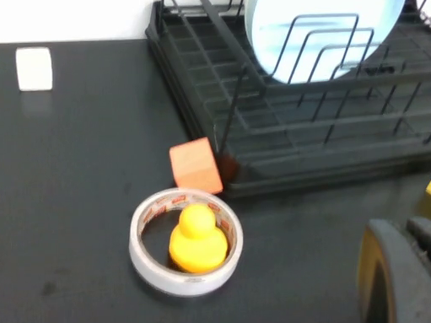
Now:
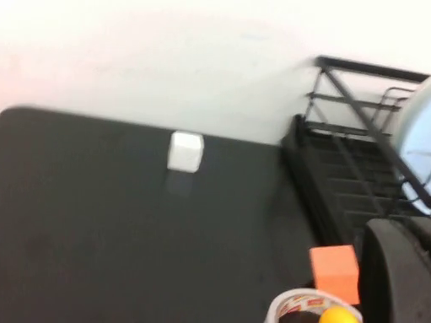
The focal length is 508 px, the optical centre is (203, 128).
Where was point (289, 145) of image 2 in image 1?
[153, 36]
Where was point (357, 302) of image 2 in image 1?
[219, 190]
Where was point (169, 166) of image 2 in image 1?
[22, 87]
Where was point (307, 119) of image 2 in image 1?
[164, 5]
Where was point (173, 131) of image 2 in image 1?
[23, 43]
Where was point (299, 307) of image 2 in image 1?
[164, 207]
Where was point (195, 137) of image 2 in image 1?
[42, 51]
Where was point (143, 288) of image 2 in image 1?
[4, 228]
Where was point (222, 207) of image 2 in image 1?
[84, 121]
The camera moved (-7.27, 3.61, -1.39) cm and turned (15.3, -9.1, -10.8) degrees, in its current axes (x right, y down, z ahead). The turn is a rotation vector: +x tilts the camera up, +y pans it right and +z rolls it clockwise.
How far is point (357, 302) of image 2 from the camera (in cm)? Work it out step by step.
In image 1: (219, 190)
Lens distortion: small
Corrected for the turn = (219, 190) rotated by (-15.3, 9.1, 10.8) degrees = (278, 348)
Shift in x = 278 - 357 = -79 px
Pixels from centre = 278 - 203 = 75 px
Depth = (focal length * move right - pixels from centre * move ahead) / shift = (508 * (-7.27) - 75 * (-1.39)) / (-79) = (-3693.16 - (-104.25)) / (-79) = -3588.91 / (-79) = 45.4 cm
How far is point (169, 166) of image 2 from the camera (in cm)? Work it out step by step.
In image 1: (22, 87)
Lens distortion: small
Corrected for the turn = (22, 87) rotated by (-15.3, 9.1, 10.8) degrees = (106, 197)
Shift in x = 106 - 169 = -63 px
Pixels from centre = 106 - 203 = -97 px
Depth = (focal length * move right - pixels from centre * move ahead) / shift = (508 * (-7.27) - (-97) * (-1.39)) / (-63) = (-3693.16 - 134.83) / (-63) = -3827.99 / (-63) = 60.8 cm
